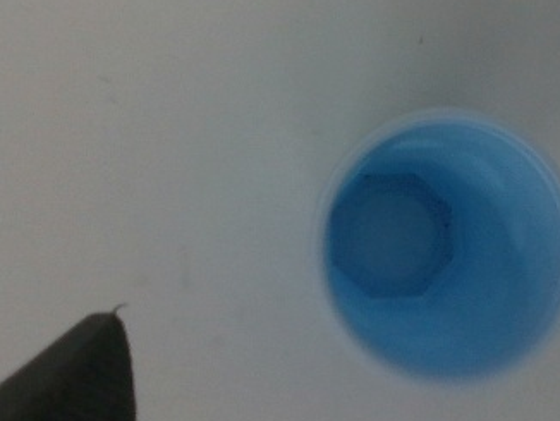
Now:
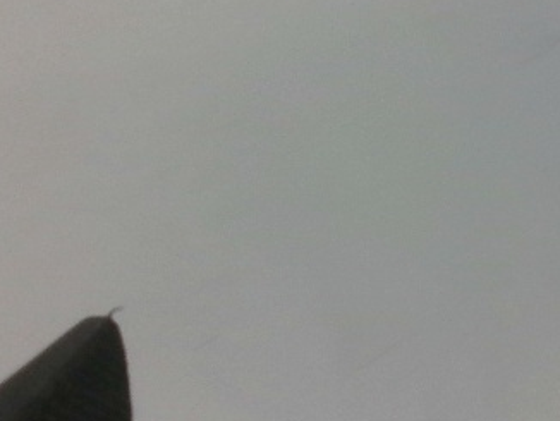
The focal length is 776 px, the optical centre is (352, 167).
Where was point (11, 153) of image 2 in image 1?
out of view
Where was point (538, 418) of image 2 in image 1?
out of view
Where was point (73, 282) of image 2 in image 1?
out of view
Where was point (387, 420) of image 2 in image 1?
out of view
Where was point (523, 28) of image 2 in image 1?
out of view
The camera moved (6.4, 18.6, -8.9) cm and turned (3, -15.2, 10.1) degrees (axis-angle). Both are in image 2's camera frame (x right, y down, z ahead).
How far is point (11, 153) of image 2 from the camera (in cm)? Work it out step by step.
In image 1: out of view, so can't triangulate
Depth: about 35.2 cm
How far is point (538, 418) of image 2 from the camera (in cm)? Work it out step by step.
In image 1: out of view, so can't triangulate
Depth: about 31.1 cm
